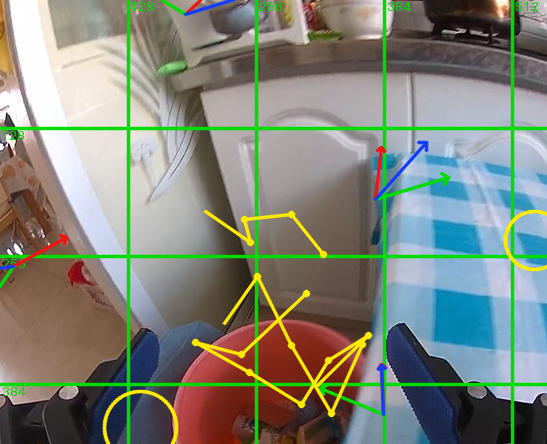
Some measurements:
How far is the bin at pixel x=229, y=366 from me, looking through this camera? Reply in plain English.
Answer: The bin at pixel x=229, y=366 has a depth from the camera of 322 millimeters.
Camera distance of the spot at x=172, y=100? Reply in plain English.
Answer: The spot at x=172, y=100 appears at a camera distance of 571 millimeters.
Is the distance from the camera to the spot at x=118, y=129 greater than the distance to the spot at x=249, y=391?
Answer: Yes.
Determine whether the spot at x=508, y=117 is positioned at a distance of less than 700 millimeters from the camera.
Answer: Yes.
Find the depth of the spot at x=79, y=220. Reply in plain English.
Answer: The distance from the camera to the spot at x=79, y=220 is 383 millimeters.
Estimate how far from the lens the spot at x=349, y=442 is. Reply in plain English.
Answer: In this image, the depth of the spot at x=349, y=442 is roughly 135 millimeters.
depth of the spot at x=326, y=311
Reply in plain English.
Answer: Along the camera's viewing axis, the spot at x=326, y=311 is 779 millimeters out.
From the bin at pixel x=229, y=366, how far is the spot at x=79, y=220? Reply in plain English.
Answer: The spot at x=79, y=220 lies at a distance from the bin at pixel x=229, y=366 of about 314 millimeters.
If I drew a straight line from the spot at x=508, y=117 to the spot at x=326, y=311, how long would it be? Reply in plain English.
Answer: Going straight from the spot at x=508, y=117 to the spot at x=326, y=311 covers 657 millimeters.
